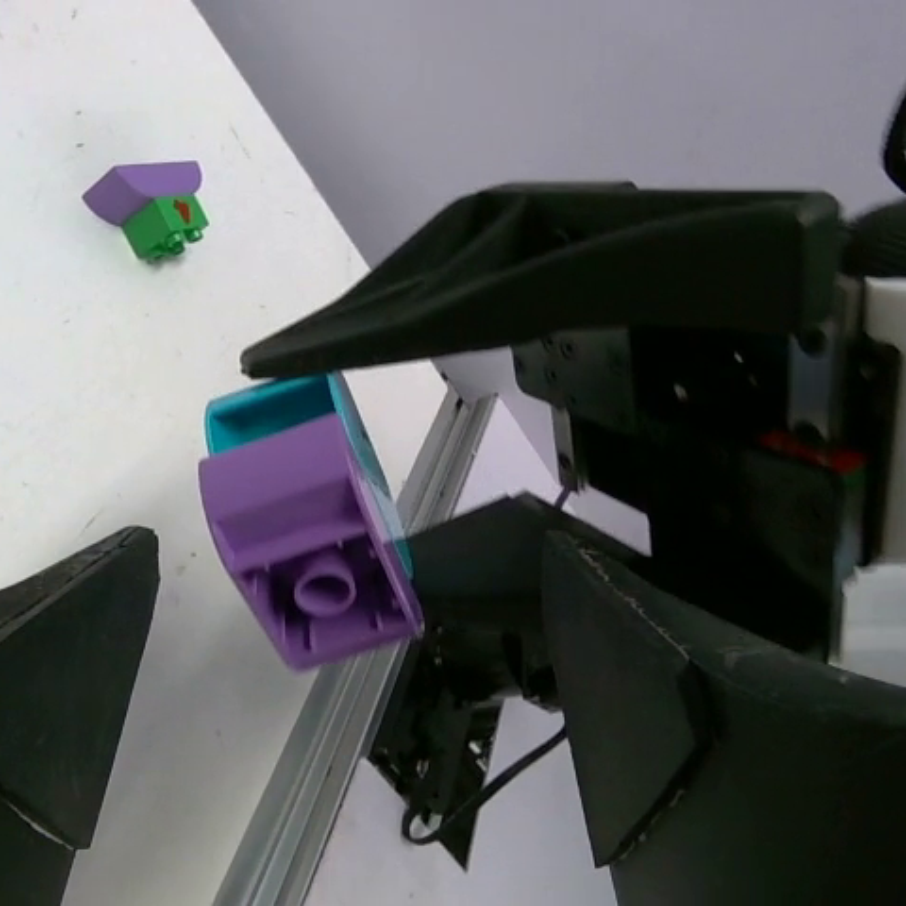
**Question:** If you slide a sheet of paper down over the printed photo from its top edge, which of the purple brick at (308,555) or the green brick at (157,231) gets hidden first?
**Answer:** the green brick

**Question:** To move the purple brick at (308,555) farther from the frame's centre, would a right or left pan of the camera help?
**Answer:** right

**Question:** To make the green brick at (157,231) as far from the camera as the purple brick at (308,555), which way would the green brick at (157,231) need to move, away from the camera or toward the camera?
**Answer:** toward the camera

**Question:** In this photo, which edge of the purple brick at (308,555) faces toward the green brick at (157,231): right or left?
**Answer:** left

